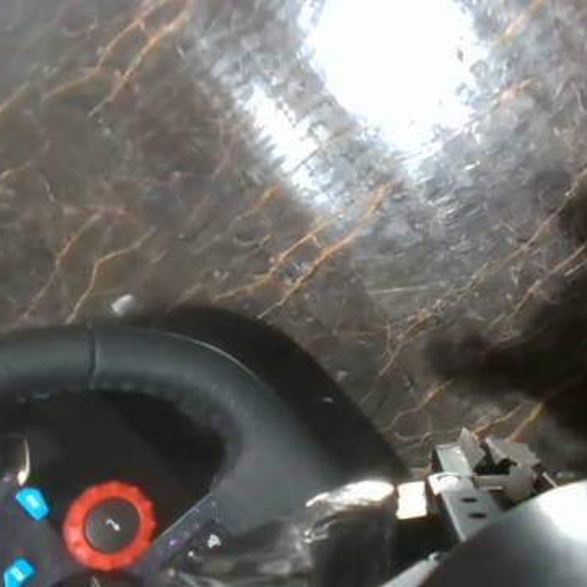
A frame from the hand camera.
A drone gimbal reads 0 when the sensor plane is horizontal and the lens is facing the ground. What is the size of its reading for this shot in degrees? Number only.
18
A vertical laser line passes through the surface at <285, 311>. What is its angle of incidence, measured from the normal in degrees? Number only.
0
